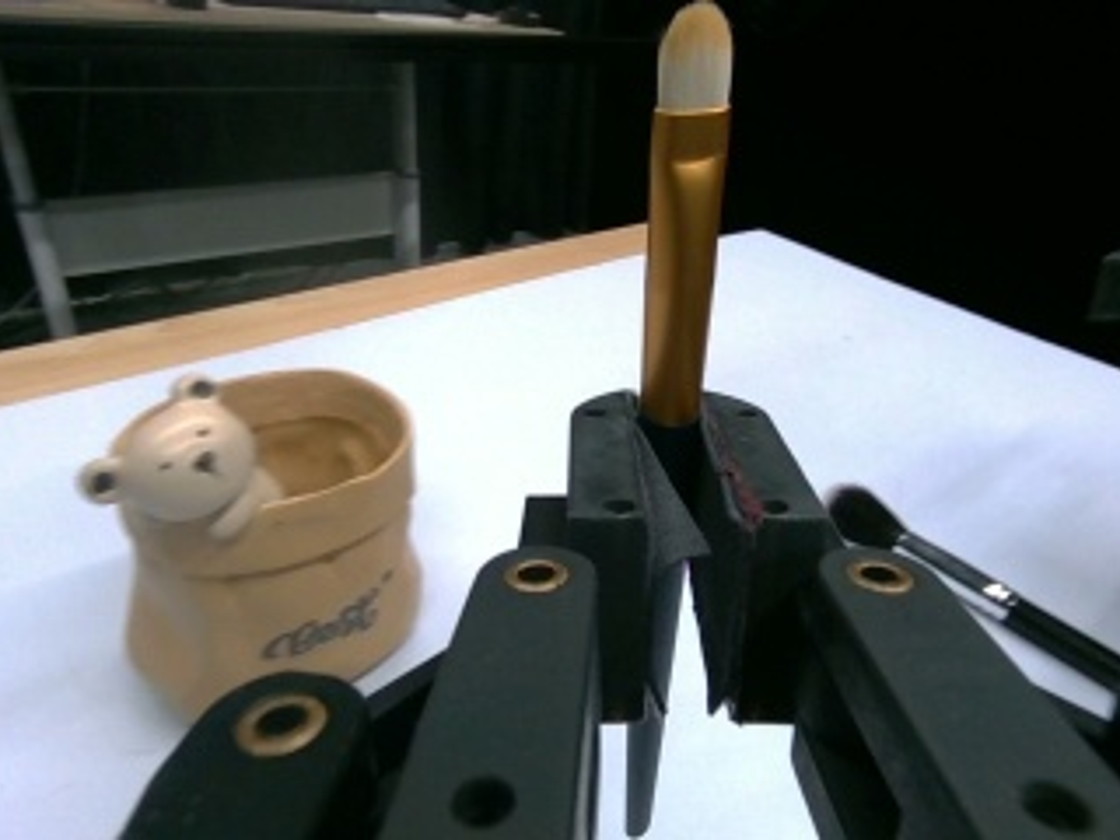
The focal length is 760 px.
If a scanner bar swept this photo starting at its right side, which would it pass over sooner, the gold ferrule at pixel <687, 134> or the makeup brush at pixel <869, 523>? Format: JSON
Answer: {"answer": "the makeup brush"}
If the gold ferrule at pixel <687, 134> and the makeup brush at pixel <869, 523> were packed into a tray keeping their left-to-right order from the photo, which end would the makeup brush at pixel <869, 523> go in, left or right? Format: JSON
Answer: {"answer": "right"}
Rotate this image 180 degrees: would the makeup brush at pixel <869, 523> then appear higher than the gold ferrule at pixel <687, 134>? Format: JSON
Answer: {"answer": "yes"}
